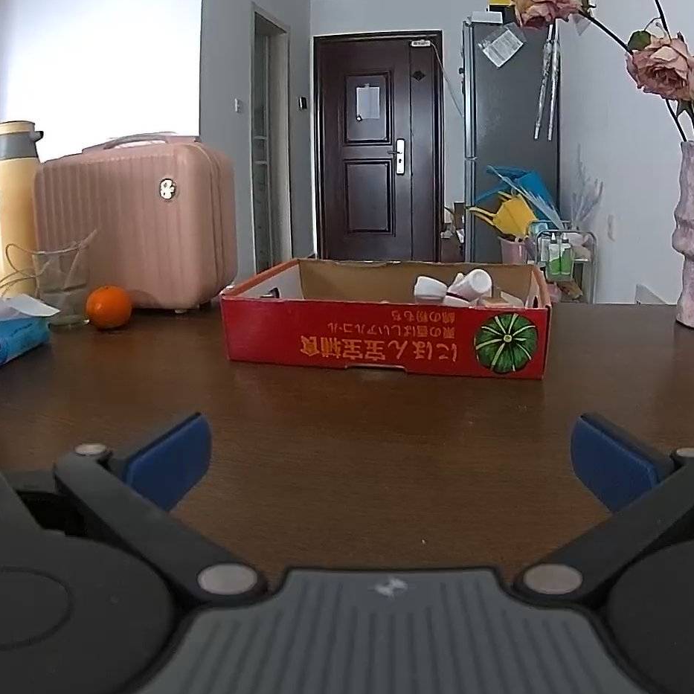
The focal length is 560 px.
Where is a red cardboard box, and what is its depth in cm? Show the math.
Pixel: (384, 345)
Opposite edges: (221, 313), (551, 322)
Apparent size = sqrt((551 - 221)^2 + (322 - 313)^2) = 330 px
Real size ≈ 31.8 cm
Distance = focal length * real size / apparent size = 560 * 31.8 / 330 = 54.0 cm
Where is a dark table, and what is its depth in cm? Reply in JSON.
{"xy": [392, 404], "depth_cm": 45.5}
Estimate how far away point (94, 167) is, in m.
0.68
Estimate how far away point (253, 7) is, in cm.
333.5
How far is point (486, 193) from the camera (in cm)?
301.0
